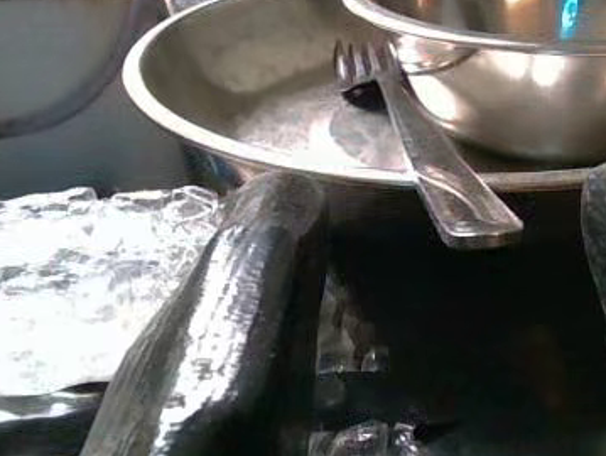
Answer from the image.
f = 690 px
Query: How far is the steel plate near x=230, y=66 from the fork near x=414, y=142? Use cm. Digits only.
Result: 10.7
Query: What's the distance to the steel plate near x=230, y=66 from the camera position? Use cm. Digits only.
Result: 23.0
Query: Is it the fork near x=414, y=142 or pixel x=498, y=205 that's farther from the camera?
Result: fork near x=414, y=142
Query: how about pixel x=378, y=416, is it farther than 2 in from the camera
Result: Yep
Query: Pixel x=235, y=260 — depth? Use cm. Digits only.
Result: 7.1
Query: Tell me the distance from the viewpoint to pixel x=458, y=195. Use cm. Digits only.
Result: 12.0
